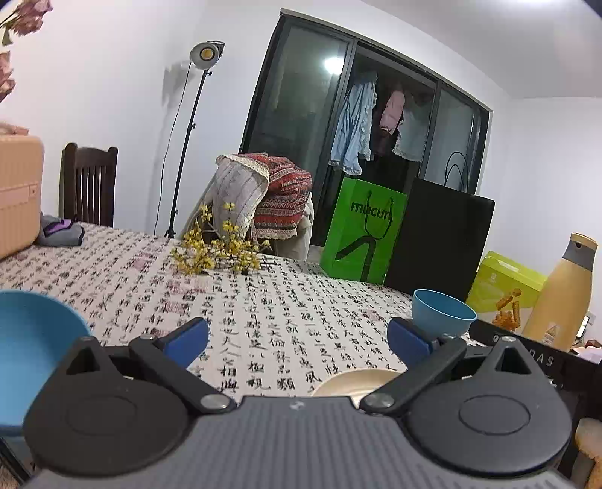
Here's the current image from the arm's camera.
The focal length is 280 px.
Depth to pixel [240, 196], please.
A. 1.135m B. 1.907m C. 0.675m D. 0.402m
A
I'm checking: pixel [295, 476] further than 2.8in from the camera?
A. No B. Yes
A
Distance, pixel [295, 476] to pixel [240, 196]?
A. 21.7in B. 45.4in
B
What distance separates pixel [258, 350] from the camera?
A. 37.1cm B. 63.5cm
A
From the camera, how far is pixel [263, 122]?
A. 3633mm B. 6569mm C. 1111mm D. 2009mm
D
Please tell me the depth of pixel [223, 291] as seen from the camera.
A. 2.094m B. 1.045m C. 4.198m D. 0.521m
D
